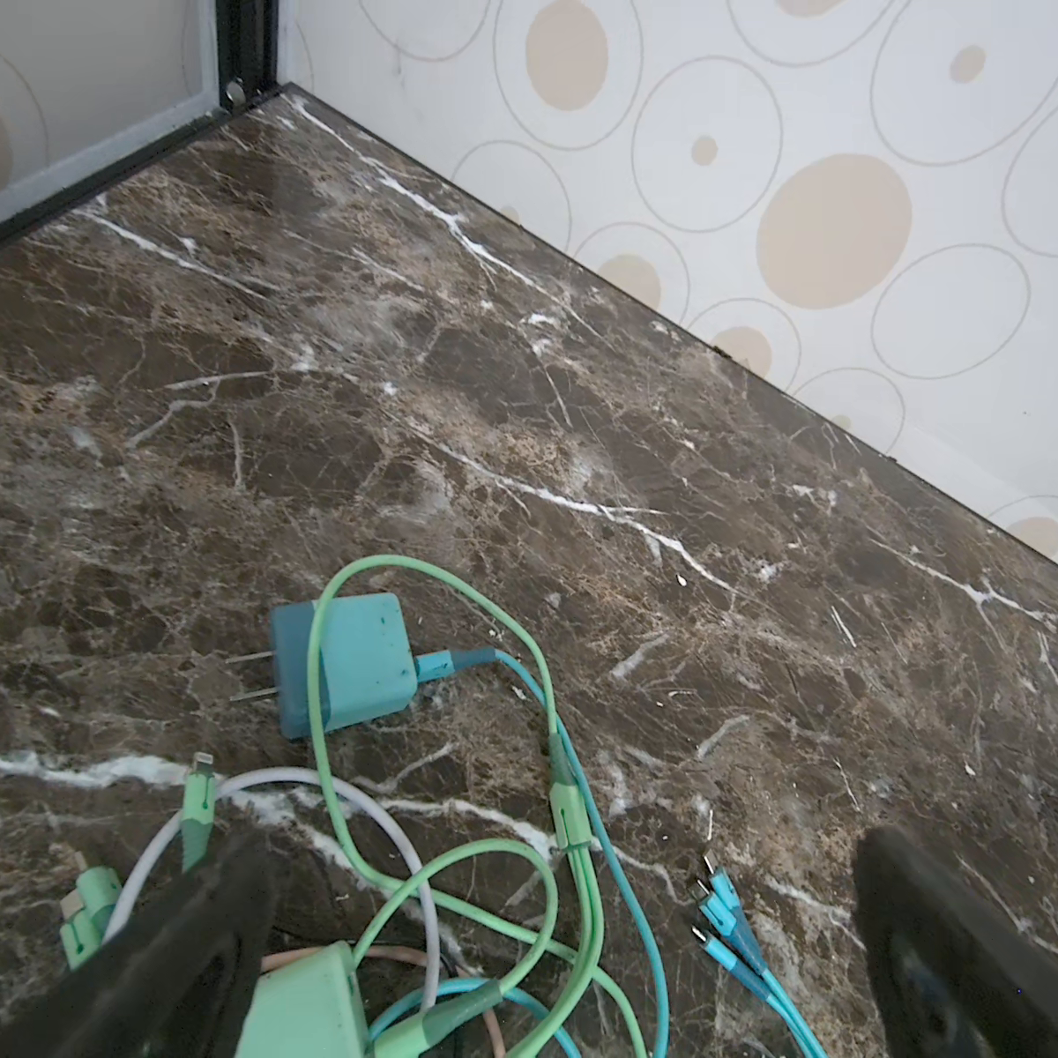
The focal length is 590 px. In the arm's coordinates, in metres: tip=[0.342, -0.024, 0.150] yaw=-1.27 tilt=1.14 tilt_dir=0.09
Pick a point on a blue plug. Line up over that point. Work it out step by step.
Blue plug: pixel (344, 665)
Where the gripper would land: (381, 937)
Gap right in the picture ≈ -0.030 m
Gap up in the picture ≈ 0.075 m
Picture right, in the arm's axes = (cos(yaw), sin(yaw)) = (cos(-1.27), sin(-1.27)) = (0.296, -0.955)
Picture up, in the arm's axes = (-sin(yaw), cos(yaw)) = (0.955, 0.296)
Move = gap right × picture right + gap up × picture up = -0.030 × (0.296, -0.955) + 0.075 × (0.955, 0.296) = (0.063, 0.051) m
New position = tip + move = (0.342, -0.024) + (0.063, 0.051) = (0.405, 0.027) m
Length of the move = √(0.063² + 0.051²) = 0.081 m
Lined up already (within 0.02 m)? 0.081 ≥ 0.02, so no
